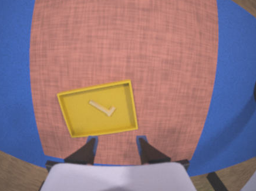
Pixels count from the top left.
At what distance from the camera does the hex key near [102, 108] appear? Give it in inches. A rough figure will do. about 9 in
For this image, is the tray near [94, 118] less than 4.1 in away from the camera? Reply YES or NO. NO
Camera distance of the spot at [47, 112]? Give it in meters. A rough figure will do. about 0.24 m
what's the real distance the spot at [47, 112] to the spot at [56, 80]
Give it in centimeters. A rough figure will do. about 7 cm
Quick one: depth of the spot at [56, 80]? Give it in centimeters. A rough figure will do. about 22 cm
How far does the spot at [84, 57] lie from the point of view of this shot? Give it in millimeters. about 212 mm
